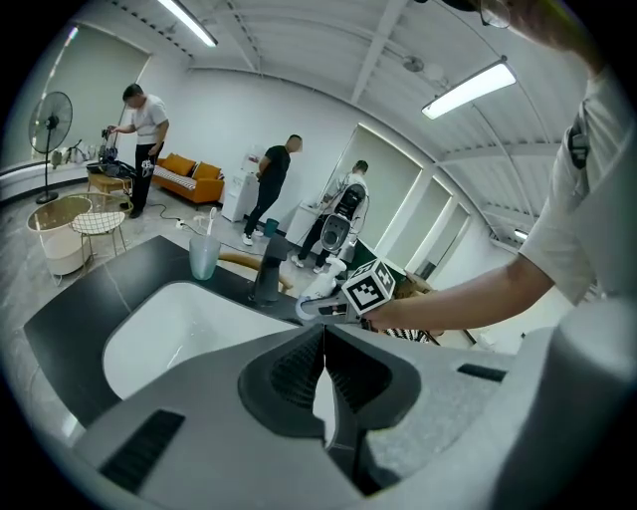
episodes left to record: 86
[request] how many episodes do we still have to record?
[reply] There are 86 episodes left to record.
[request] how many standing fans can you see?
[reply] Just one
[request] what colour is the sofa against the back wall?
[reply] The sofa is orange.
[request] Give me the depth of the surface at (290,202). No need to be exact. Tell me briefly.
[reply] 261 centimeters from the camera.
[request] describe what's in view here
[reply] A gripper's black jaws point toward a white sink set in a dark countertop, with a cup on the edge and several people working in a bright white room behind it.
